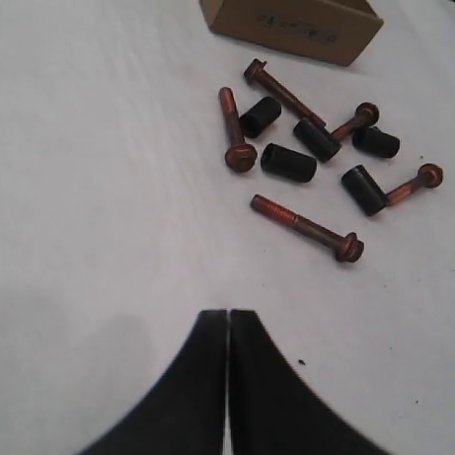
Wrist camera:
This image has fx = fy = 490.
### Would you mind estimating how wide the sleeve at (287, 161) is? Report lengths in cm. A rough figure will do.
2 centimeters

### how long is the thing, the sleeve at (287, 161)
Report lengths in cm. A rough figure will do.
4 centimeters

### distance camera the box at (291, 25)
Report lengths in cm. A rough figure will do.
39 centimeters

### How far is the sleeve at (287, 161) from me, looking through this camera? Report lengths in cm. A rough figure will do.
32 centimeters

